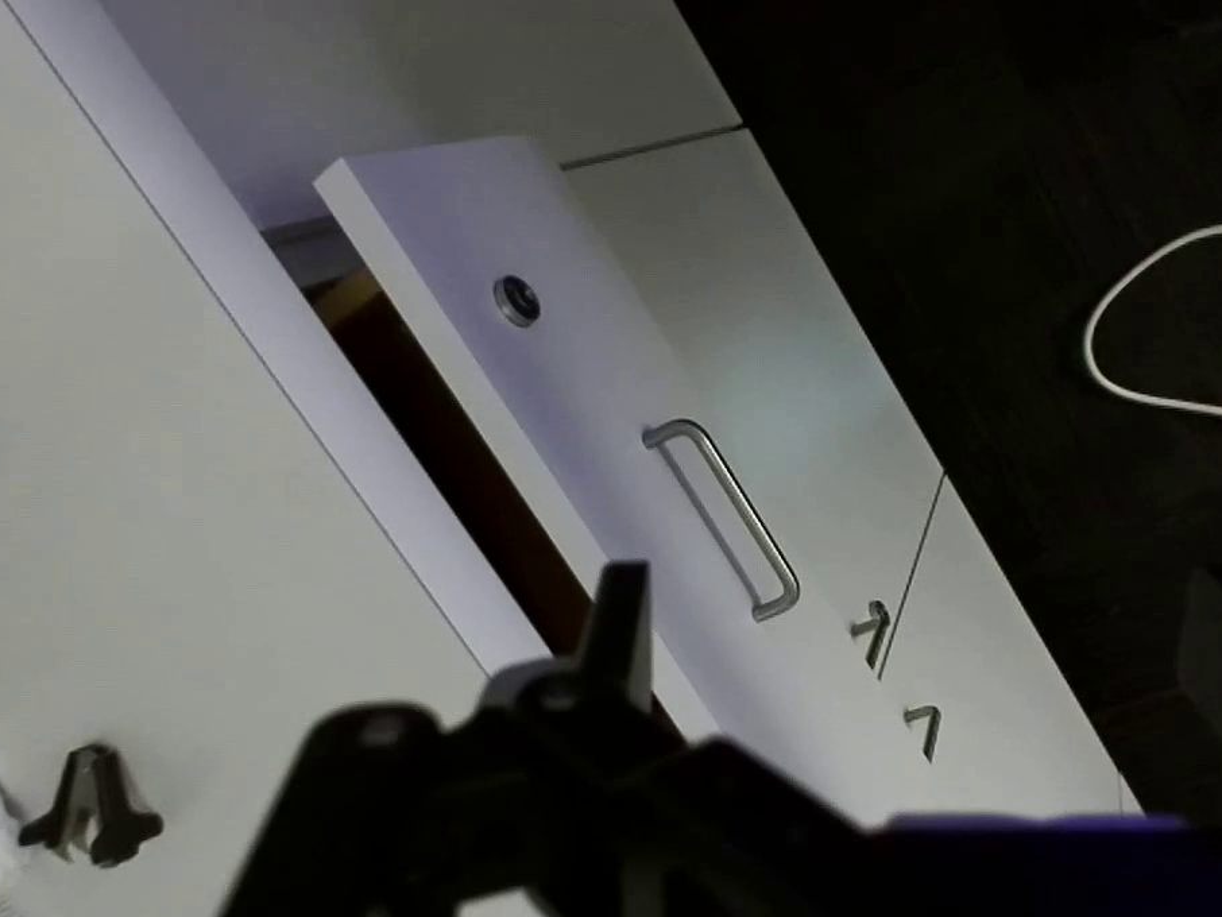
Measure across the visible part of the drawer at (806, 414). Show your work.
Actual size: about 44.3 cm
Edge pixels: (655, 151), (905, 587)
Size in pixels = sqrt((905 - 655)^2 + (587 - 151)^2) = 503 px
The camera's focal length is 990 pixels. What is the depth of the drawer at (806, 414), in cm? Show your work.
Distance = focal length * actual size / size in pixels = 990 * 44.3 / 503 = 87.2 cm
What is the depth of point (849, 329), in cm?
112.8
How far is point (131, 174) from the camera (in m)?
0.36
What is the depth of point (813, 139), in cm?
115.3
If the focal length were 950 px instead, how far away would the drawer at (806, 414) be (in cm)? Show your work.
Distance = focal length * actual size / size in pixels = 950 * 44.3 / 503 = 83.7 cm
